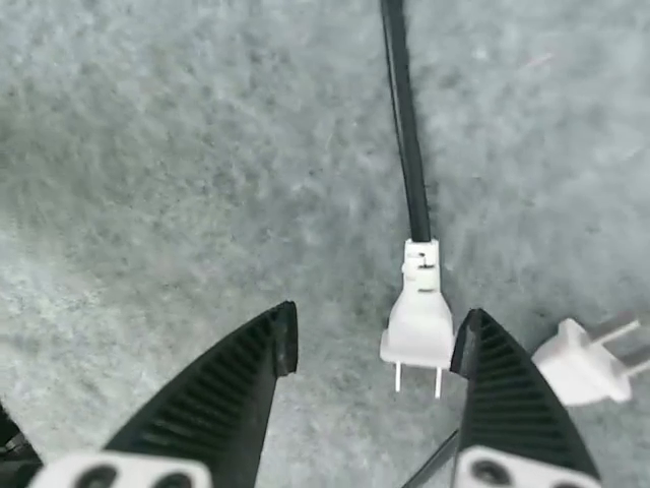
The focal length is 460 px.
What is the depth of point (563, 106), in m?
0.116
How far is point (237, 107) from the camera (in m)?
0.139
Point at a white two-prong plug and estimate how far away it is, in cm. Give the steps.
Location: (418, 325)
Edges: (391, 309), (452, 324)
Apparent span = sqrt((452 - 391)^2 + (324 - 309)^2) = 63 px
Physical span ≈ 1.9 cm
Depth = focal length * physical span / apparent span = 460 * 1.9 / 63 = 13.9 cm
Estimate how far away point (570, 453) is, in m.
0.080
